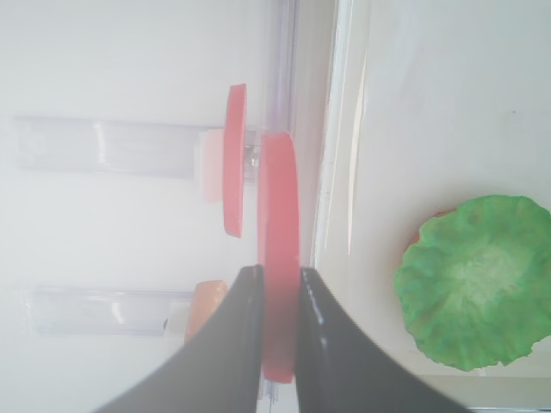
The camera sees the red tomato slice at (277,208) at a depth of 4 inches.
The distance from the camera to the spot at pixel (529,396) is 12 inches.
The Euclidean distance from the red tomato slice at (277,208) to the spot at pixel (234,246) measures 7 inches.
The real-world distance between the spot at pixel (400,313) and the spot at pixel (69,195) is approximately 9 inches.
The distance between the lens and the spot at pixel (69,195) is 11 inches.
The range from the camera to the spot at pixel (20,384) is 12 inches.
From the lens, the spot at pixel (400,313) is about 12 inches away.
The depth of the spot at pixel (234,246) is 11 inches.
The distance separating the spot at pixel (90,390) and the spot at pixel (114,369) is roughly 1 inch.
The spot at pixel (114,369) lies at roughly 12 inches from the camera.
